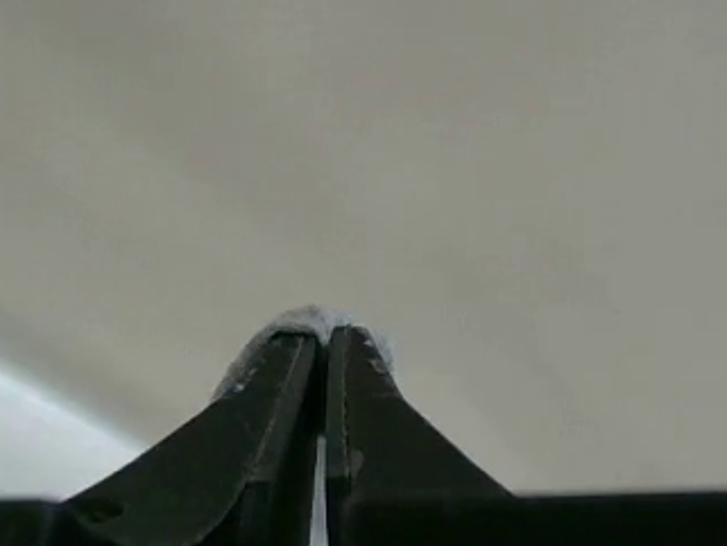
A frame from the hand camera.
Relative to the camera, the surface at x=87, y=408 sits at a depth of 647 mm.
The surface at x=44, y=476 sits 602 mm from the camera.
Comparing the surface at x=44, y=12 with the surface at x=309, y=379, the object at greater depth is the surface at x=44, y=12.
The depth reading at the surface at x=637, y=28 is 433 mm.
